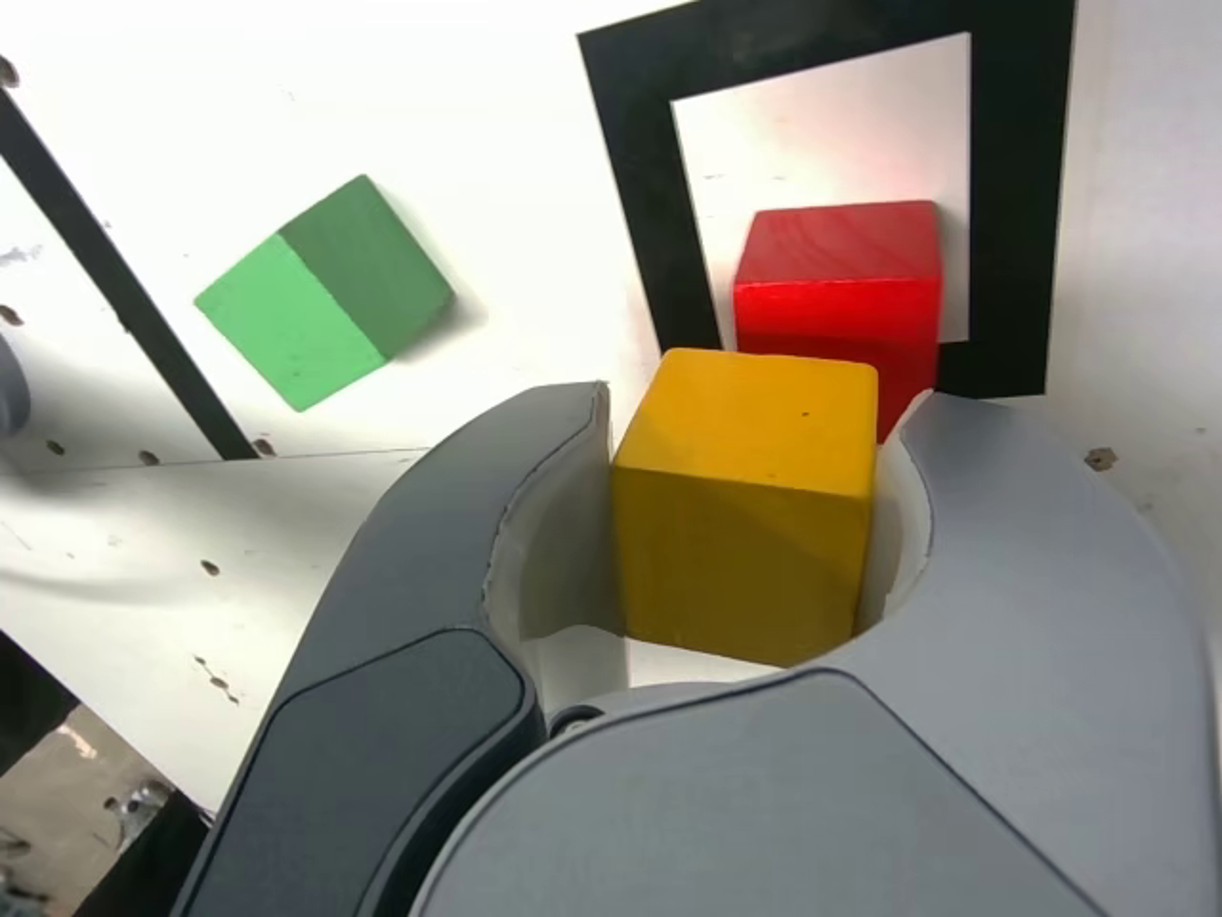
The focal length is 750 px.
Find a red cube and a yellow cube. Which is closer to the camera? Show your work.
Red cube: at (837, 281), depth ≈ 14.5 cm
Yellow cube: at (745, 459), depth ≈ 11.0 cm
Compare the depths: 11.0 < 14.5
Answer: yellow cube
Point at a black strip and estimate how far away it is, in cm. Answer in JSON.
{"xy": [218, 428], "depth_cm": 28.5}
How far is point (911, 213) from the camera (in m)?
0.163
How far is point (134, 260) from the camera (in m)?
0.242
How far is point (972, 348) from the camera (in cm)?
18.7
